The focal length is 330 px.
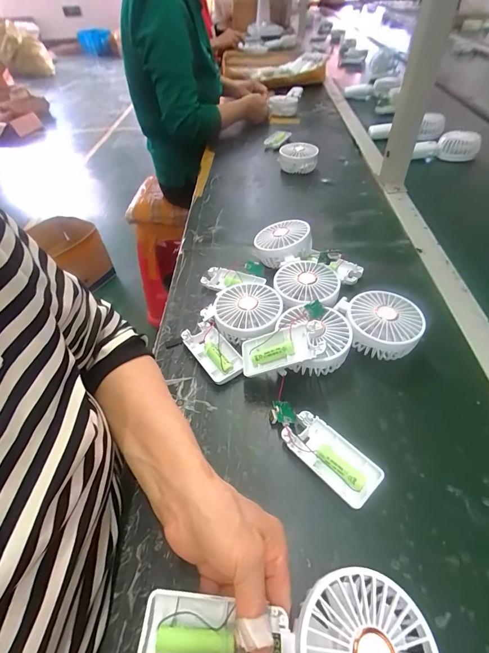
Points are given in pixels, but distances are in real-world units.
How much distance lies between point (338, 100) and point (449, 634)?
131.1cm

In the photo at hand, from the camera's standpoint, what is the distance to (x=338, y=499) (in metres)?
0.298

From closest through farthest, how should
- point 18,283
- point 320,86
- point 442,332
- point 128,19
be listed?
1. point 18,283
2. point 442,332
3. point 128,19
4. point 320,86

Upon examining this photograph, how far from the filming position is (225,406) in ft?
1.228

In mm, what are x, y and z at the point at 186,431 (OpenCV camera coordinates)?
(-47, 85, 271)

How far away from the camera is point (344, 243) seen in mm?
578

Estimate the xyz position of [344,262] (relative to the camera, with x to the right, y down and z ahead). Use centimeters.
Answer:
(15.3, -9.7, 50.9)

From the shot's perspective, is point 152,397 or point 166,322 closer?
point 152,397

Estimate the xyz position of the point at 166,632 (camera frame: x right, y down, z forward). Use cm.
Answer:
(-4.8, 18.8, 20.6)

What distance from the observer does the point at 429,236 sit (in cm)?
57.4

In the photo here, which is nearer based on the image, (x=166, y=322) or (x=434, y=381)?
(x=434, y=381)

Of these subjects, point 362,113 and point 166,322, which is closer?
point 166,322

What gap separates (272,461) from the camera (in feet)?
1.088

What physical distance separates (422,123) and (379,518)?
94.2 cm

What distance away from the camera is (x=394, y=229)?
0.584 m

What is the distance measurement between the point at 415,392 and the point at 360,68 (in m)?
1.608

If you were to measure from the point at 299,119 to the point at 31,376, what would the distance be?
1.118 m

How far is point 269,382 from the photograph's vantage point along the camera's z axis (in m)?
0.405

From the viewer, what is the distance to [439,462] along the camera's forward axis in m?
0.320

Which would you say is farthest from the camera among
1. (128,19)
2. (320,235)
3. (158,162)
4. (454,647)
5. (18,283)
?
(158,162)

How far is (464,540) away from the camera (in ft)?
0.910

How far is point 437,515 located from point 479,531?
0.033 metres

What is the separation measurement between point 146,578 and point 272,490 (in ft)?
0.410
